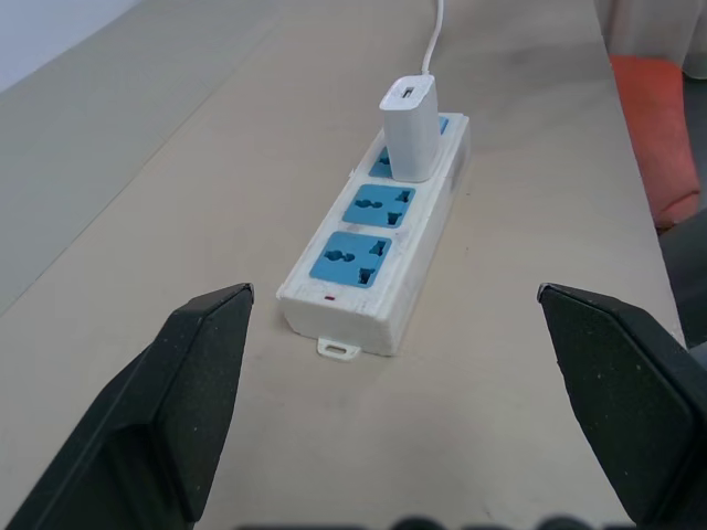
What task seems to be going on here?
The gripper seems to be plugging a charger into a power strip or pulling it out.
Camera distance of pixel (610, 82)? Round it.
13 inches
From where this photo was taken, how far away is the charger at pixel (410, 127)? Round it.
9 inches
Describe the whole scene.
A white power strip with blue sockets sits on a pale, plain surface, with a white charger standing in it. Two dark gripper fingers reach in from the lower left and lower right. Something reddish-orange can be seen beyond the surface on the right.
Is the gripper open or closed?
It is open.
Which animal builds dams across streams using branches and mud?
Beavers build dams out of branches and mud.
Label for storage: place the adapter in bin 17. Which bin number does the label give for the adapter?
The label says the adapter goes in bin 17.
How far into the scene is the strip at pixel (377, 242), counting from the camera? Round it.
9 inches
More than 8 inches between the camera and pixel (127, 211)?
yes
